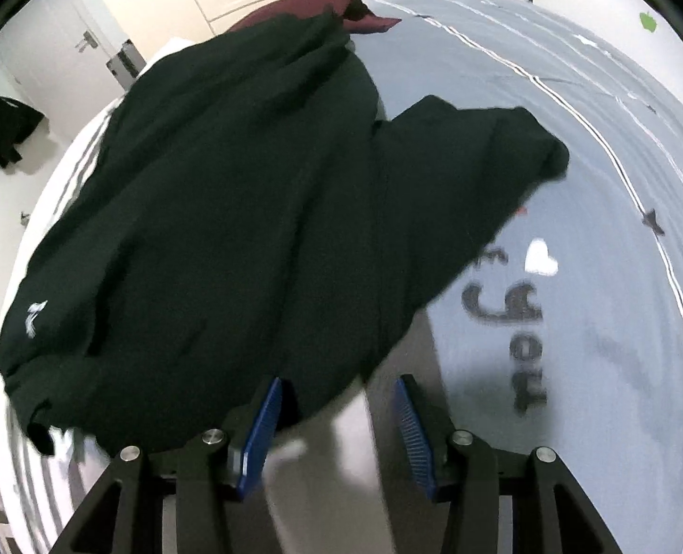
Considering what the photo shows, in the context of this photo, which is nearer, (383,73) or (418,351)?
(418,351)

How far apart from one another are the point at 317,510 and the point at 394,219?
163 mm

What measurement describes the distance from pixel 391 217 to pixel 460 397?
103mm

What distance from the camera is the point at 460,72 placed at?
10.26 inches

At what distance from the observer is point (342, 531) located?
10.3cm

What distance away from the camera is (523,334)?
0.13 metres

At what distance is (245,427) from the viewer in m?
0.08

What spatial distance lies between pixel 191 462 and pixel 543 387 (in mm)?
159

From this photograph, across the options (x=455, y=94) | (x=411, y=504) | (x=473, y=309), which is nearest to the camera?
(x=411, y=504)

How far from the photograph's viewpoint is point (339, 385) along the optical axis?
0.14 metres

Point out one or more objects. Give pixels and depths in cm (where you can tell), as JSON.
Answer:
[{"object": "black garment", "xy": [223, 225]}, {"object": "bed", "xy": [595, 356]}, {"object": "small white logo", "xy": [29, 320]}, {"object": "white heart", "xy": [541, 258], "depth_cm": 14.8}]

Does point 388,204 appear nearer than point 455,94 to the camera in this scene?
Yes

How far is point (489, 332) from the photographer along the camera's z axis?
13.7cm

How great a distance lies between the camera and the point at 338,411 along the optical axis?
0.441 ft

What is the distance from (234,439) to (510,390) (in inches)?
5.07

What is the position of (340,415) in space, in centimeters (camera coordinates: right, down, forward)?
(0.0, 6.9, 13.3)

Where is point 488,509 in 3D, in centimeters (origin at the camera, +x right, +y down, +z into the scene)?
(3.3, 5.0, 4.2)

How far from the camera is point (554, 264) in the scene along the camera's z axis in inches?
5.71
